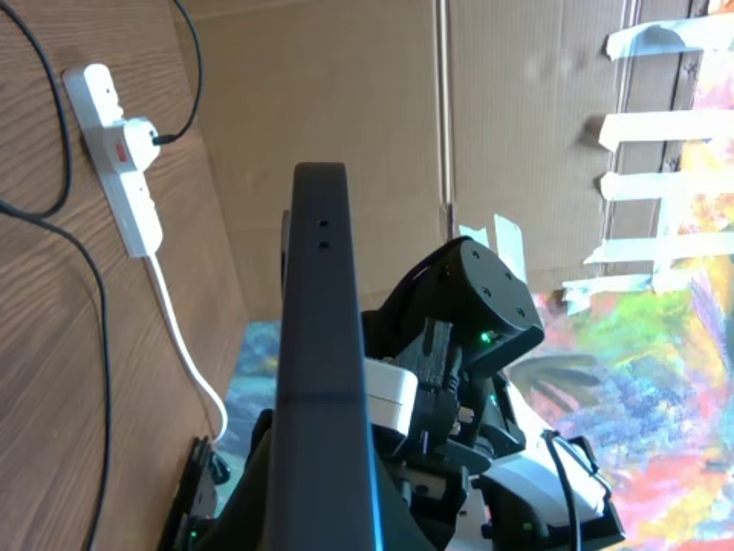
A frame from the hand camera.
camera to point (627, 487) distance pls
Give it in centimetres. 139.3 centimetres.
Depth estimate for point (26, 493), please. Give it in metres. 0.346 metres.
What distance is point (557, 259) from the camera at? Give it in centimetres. 104.7 centimetres.
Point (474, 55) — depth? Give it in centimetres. 85.4 centimetres.
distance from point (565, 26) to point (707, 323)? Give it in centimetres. 73.3 centimetres.
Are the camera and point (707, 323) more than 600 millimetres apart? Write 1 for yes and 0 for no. 1
